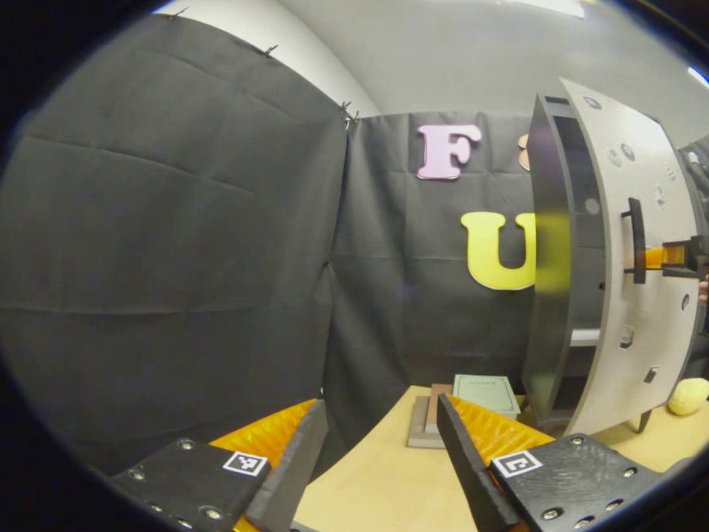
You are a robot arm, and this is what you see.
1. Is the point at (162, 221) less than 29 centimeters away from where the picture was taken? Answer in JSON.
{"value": false}
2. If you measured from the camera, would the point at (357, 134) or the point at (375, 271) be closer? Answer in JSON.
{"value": "point at (375, 271)"}
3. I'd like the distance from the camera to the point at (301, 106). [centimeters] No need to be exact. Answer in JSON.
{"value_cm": 107}
